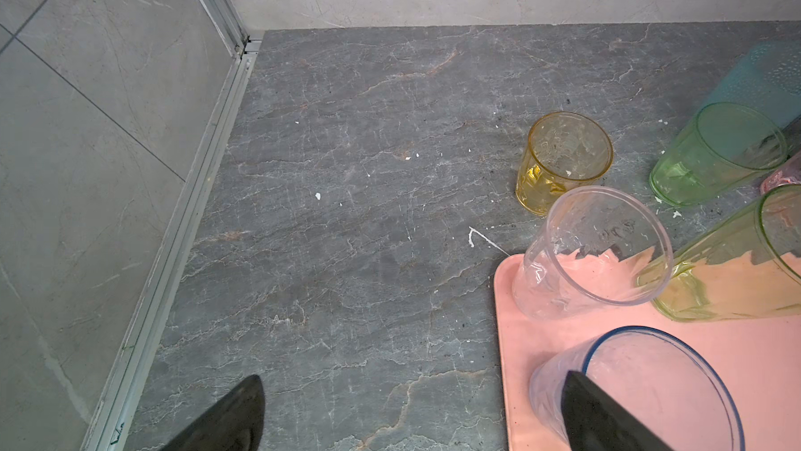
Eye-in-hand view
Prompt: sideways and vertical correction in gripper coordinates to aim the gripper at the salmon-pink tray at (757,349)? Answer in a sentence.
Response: Move 35.1 centimetres to the right and 15.6 centimetres down.

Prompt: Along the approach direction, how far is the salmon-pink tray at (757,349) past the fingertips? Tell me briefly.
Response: Roughly 15.2 centimetres ahead of the tips.

